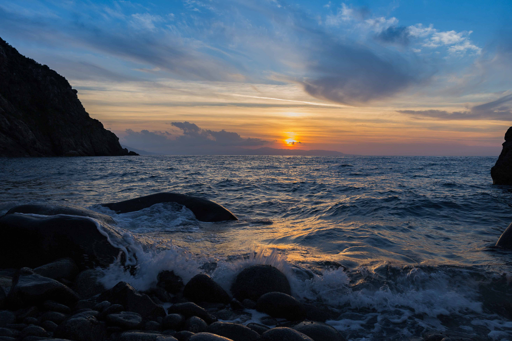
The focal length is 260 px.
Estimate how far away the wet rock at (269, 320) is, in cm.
345.5
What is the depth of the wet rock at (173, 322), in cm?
308.2
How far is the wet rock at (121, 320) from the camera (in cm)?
294.7
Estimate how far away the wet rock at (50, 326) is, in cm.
276.0
